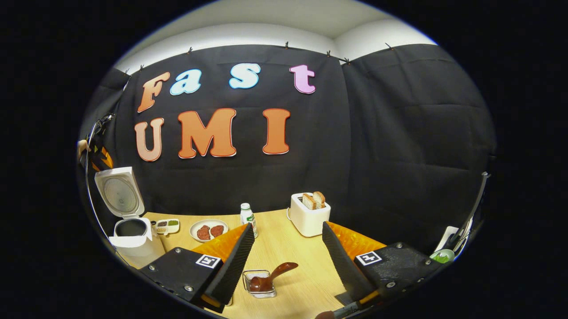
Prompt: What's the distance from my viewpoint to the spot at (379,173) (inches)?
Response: The depth is 30.2 inches.

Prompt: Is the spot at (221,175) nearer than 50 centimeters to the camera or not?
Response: No

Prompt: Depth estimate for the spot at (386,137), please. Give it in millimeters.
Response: I'd estimate 716 millimeters.

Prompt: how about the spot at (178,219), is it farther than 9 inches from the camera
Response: Yes

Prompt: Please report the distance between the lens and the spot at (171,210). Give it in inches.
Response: It's roughly 28.5 inches from the lens.

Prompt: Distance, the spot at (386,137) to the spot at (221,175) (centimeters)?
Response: They're about 105.1 centimeters apart.

